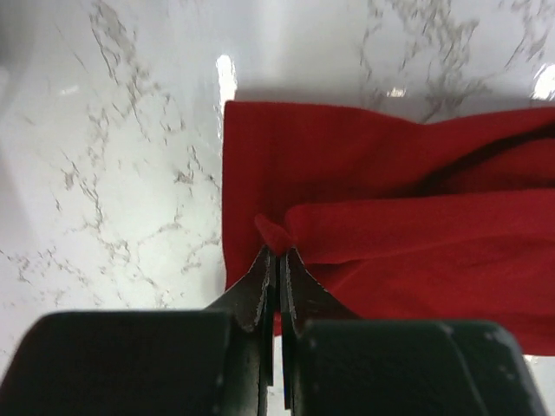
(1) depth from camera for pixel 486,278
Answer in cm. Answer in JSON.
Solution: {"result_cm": 23}
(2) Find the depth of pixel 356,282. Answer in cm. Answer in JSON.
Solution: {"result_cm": 22}
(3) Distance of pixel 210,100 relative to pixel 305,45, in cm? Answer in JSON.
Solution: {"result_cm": 6}
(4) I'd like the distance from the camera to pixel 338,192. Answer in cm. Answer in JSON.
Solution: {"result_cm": 19}
